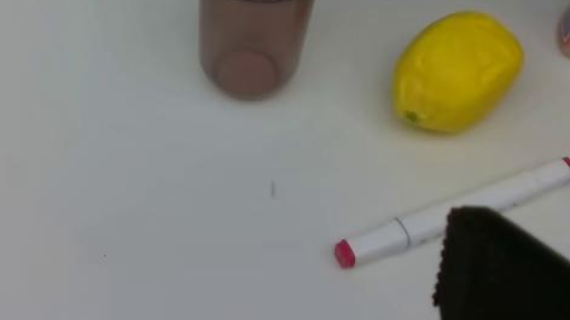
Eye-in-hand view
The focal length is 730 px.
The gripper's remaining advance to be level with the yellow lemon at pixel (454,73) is 0.27 metres.
